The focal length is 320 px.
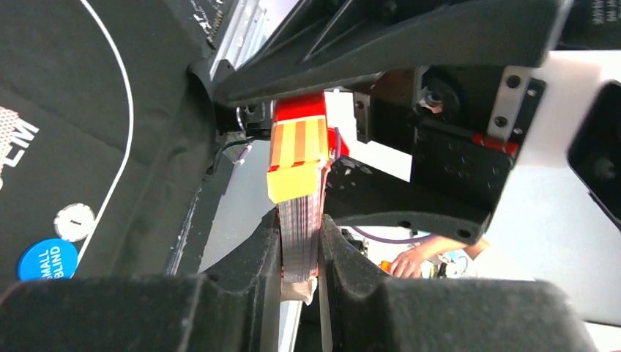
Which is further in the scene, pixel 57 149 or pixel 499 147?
pixel 57 149

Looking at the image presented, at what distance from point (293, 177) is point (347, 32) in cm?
7.5

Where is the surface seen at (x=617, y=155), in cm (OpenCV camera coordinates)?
(12.1, -0.9, 12.1)

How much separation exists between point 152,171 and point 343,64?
0.377 meters

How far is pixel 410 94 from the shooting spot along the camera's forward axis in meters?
0.157

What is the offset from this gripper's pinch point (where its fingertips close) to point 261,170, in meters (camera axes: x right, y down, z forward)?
(-0.090, -0.036, 0.534)

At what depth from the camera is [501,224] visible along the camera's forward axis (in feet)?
7.865

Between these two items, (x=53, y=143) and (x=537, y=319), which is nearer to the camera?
(x=537, y=319)

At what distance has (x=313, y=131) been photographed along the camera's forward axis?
11.4 centimetres

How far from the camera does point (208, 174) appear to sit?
0.523m

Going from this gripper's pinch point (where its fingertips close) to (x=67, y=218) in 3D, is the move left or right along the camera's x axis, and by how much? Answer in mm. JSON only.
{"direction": "left", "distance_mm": 243}

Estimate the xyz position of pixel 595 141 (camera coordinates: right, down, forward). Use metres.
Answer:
(0.122, -0.016, 0.131)

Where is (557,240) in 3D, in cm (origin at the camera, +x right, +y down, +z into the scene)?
(181.6, 43.8, 224.4)

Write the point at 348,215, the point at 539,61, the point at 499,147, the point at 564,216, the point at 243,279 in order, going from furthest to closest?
1. the point at 564,216
2. the point at 348,215
3. the point at 499,147
4. the point at 539,61
5. the point at 243,279

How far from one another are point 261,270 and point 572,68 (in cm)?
14.4

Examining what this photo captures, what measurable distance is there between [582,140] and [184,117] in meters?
0.459

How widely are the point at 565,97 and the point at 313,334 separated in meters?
1.029

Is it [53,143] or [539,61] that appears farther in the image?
[53,143]

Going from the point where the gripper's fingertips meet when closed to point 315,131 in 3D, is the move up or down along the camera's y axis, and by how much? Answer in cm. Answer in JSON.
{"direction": "up", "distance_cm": 3.5}

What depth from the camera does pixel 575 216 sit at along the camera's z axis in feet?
7.475

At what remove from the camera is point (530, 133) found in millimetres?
145

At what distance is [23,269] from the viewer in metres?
0.288

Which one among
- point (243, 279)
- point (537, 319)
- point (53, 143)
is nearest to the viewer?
point (537, 319)

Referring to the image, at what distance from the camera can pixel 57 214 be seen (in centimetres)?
31.6

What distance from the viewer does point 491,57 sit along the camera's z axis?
109 millimetres

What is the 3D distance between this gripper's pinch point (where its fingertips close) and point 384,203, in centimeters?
5.9

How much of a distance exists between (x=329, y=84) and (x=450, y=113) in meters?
0.079
